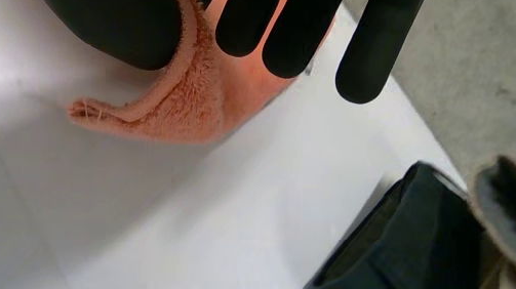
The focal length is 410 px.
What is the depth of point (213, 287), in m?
0.198
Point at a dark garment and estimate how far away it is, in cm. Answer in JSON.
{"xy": [399, 279], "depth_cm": 21.0}
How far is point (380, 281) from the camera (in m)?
0.211
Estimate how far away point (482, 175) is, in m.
0.283
